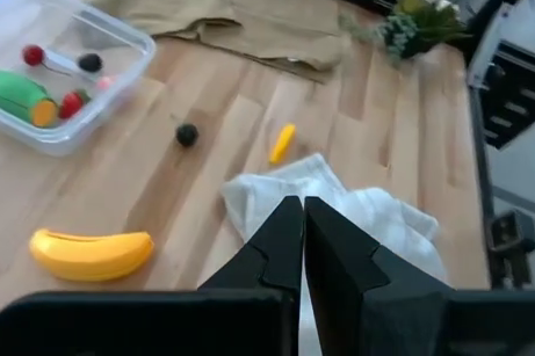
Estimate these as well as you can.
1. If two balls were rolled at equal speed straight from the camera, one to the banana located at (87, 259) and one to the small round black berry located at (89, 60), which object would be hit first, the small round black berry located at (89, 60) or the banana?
the banana
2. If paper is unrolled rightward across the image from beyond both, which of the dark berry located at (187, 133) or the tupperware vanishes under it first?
the tupperware
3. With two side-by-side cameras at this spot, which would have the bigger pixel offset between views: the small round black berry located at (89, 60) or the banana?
the banana
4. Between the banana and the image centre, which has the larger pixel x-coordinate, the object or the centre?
the centre
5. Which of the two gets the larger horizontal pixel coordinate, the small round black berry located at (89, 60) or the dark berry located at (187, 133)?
the dark berry
